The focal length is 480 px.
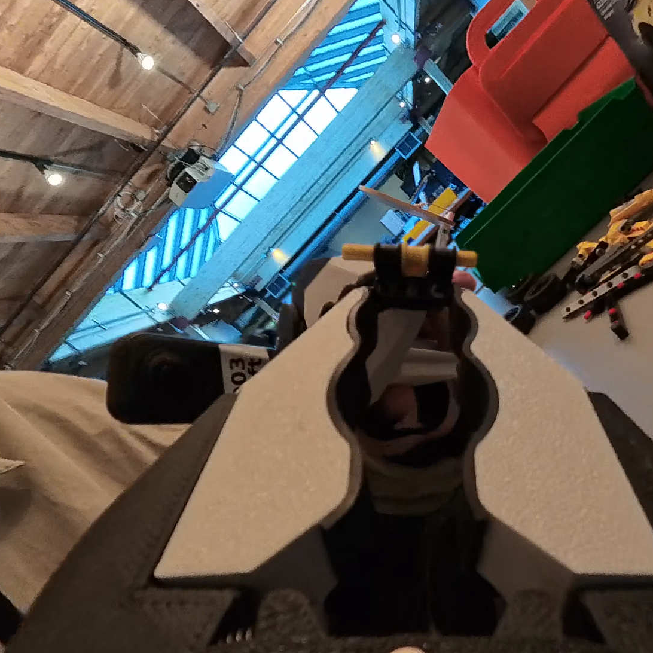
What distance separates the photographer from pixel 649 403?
0.242m

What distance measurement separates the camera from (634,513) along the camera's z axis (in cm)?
6.2

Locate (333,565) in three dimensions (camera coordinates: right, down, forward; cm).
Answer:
(0.2, 3.6, 7.1)

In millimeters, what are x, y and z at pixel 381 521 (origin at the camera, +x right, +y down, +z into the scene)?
(47, 154, 369)

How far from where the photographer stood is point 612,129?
20.90 inches

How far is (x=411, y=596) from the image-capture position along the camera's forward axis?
281 mm

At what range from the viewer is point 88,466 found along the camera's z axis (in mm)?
396

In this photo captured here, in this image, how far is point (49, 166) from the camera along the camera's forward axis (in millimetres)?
4668

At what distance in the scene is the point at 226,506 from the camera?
75 millimetres

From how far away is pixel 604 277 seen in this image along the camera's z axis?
0.413 metres

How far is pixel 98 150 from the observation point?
201.98 inches

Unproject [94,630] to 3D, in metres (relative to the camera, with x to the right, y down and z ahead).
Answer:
(-0.026, 0.037, 0.062)
